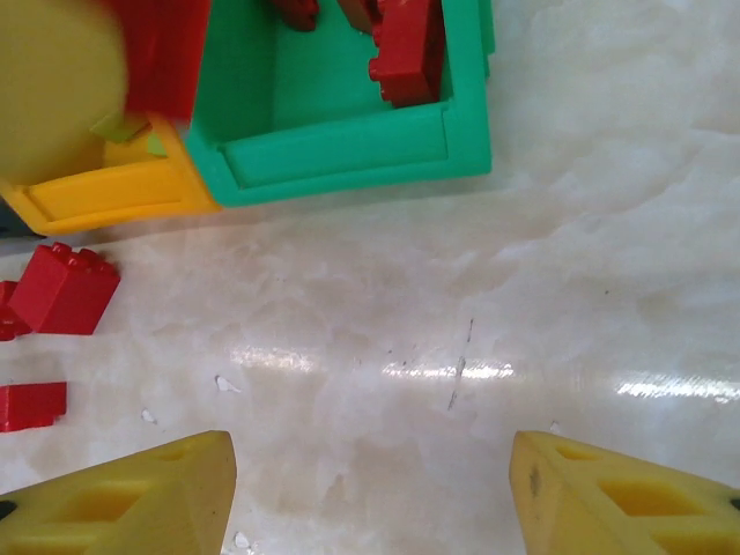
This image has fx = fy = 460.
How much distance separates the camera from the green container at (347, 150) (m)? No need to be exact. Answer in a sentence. The estimated depth of the green container at (347, 150) from the camera is 0.18 metres.
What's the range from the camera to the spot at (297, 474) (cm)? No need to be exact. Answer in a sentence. The depth of the spot at (297, 474) is 21 centimetres.
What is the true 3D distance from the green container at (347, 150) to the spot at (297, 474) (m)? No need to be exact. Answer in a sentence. The Euclidean distance from the green container at (347, 150) to the spot at (297, 474) measures 0.14 metres.
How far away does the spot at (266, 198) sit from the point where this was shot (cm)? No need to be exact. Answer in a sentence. In camera coordinates, the spot at (266, 198) has a depth of 20 centimetres.
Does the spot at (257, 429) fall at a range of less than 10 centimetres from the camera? Nope.
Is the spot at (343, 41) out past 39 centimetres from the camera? Nope.
